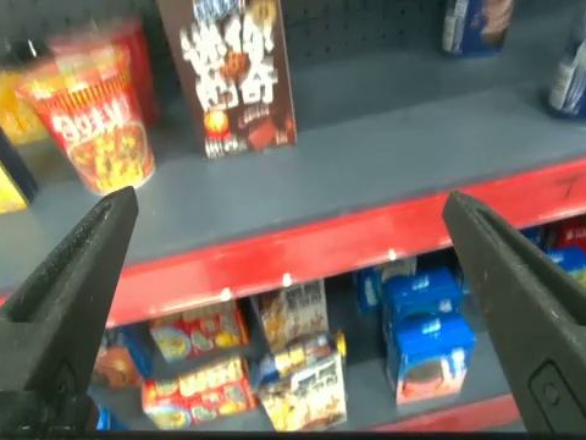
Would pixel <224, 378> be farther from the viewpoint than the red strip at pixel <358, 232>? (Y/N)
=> Y
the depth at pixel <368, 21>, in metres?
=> 0.508 m
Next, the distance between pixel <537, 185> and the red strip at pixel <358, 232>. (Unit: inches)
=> 5.8 in
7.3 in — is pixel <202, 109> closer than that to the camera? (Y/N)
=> N
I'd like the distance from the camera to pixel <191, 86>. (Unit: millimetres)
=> 324 mm
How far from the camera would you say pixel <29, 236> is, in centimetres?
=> 31.3 cm
